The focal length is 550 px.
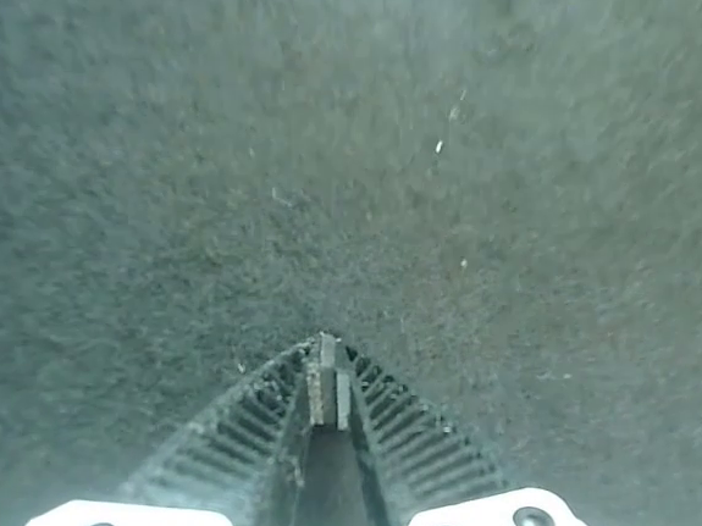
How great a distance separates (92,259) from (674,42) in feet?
0.458

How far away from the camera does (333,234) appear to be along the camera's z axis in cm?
12.3

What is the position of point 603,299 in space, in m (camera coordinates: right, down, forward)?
(0.058, 0.008, 0.124)

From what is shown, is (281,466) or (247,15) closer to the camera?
(281,466)

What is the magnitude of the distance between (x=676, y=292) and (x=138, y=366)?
0.123 meters

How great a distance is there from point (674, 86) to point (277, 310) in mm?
104

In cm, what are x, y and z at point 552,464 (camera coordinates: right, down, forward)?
(4.6, 4.6, 12.5)

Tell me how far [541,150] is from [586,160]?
0.035 ft

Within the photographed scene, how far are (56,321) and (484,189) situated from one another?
0.099 m

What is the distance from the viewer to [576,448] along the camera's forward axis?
0.410 ft

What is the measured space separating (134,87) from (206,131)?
18 mm

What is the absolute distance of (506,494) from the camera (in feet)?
0.260

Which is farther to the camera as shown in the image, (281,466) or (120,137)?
(120,137)

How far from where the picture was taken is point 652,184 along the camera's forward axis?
124 mm

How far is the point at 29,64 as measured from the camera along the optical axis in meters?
0.122

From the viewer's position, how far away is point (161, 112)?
0.122 meters

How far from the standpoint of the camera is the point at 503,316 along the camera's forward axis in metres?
0.124

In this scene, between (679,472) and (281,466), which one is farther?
(679,472)

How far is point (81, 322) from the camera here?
0.124m

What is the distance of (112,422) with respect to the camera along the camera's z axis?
0.125 m

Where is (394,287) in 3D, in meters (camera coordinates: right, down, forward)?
(0.010, 0.005, 0.123)
